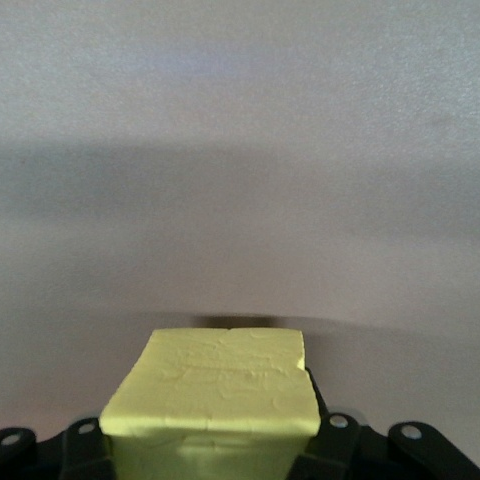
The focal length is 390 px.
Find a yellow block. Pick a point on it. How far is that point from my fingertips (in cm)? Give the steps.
Where the fingertips would meet: pixel (225, 382), depth ≈ 16.4 cm
Yellow block: pixel (216, 404), depth ≈ 11.3 cm
Forward = object depth − fingertip depth = 11.3 − 16.4 = -5.1 cm
Right of the fingertips ≈ 0.1 cm
Down from the fingertips ≈ -1.2 cm
Distance = √(forward² + right² + down²) = √((-5.1)² + 0.1² + (-1.2)²) = 5.2 cm
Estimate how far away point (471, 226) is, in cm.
15.9
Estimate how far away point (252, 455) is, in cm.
10.6
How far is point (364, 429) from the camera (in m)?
0.116
